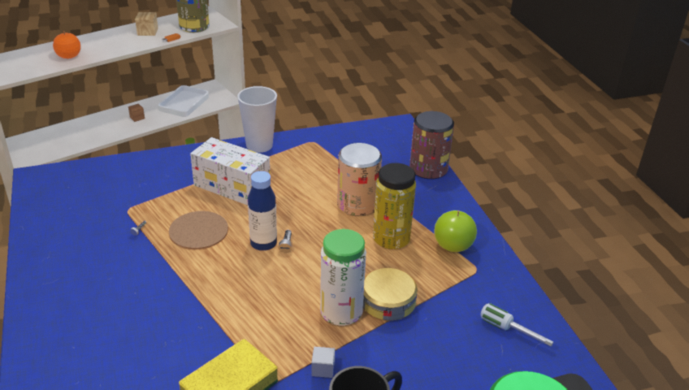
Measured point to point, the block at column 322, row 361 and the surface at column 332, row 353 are 0.02 m apart.
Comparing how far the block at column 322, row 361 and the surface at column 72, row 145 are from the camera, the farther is the surface at column 72, row 145.
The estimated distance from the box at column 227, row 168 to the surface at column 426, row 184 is 0.37 m.
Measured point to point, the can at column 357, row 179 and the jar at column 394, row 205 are 0.11 m apart.
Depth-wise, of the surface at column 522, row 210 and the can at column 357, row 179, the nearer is the can at column 357, row 179.
